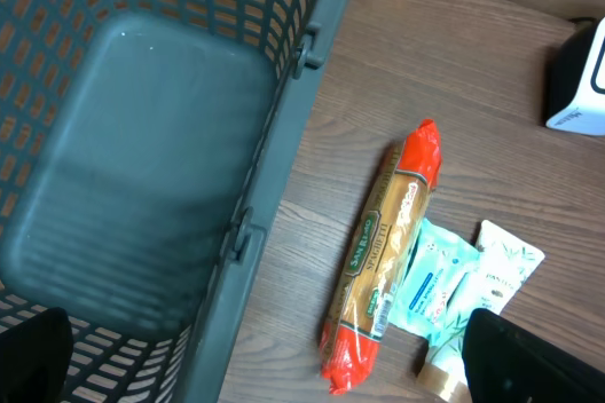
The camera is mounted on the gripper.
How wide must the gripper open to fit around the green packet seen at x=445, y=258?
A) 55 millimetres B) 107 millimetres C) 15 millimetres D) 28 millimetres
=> A
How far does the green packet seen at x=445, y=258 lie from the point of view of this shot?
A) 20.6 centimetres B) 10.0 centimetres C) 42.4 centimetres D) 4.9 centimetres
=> C
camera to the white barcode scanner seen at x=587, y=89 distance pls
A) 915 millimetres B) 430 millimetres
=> B
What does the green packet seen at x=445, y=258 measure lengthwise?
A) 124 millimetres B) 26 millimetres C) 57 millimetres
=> A
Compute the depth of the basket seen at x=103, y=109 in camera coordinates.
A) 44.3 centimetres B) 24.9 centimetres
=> A
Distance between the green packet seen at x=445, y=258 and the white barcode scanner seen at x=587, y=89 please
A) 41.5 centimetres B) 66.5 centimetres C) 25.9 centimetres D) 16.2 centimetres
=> C
